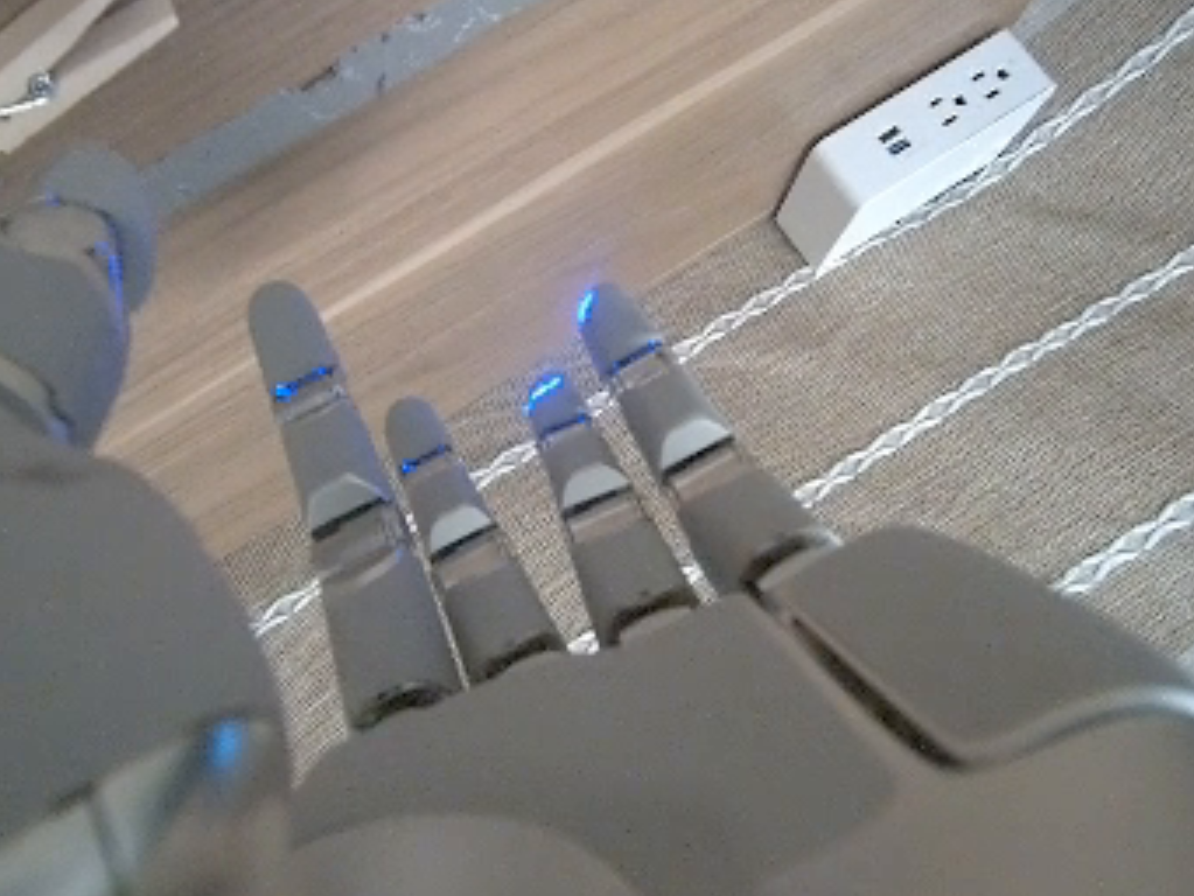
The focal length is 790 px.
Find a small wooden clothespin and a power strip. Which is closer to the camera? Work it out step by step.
Small wooden clothespin: pixel (75, 40), depth ≈ 16.3 cm
Power strip: pixel (943, 127), depth ≈ 45.7 cm
Depths: 16.3 < 45.7
Closer: small wooden clothespin
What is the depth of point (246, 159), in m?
0.227
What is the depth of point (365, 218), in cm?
28.2
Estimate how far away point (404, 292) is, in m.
0.339
